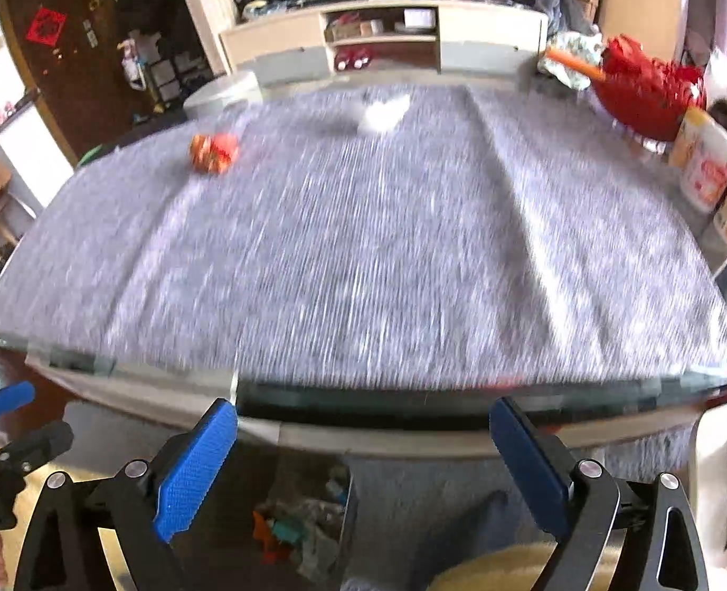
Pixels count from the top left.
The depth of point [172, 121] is 48.8 cm.
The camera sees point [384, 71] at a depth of 127.1 cm.
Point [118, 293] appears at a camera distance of 22.3 cm.
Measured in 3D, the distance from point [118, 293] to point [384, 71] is 152.0 cm.
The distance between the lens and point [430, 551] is 37.9 cm.
